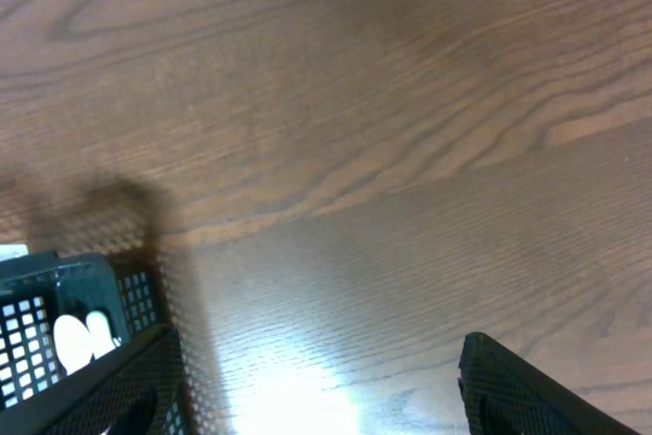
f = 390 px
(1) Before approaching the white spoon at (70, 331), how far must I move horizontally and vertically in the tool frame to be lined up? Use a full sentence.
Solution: The in-plane displacement from the gripper axis to the white spoon at (70, 331) amounts to 23.4 centimeters to the left and 18.0 centimeters down.
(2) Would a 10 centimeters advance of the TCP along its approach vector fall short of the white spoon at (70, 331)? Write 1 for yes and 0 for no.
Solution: 1
